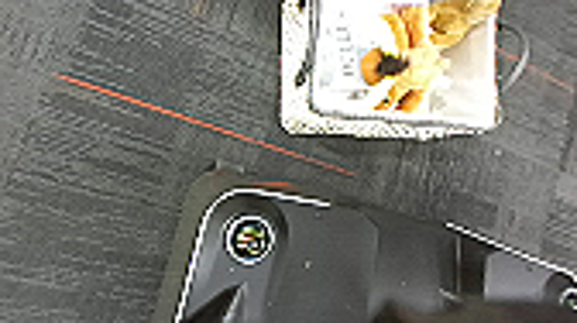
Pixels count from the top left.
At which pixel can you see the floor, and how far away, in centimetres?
128,173, 56.0cm
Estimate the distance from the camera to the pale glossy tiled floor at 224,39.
I can't answer that: there isn't a pale glossy tiled floor in the photo.
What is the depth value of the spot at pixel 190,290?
The spot at pixel 190,290 sits about 32.9cm away.
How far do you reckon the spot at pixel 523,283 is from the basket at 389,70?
Roughly 40.0cm.
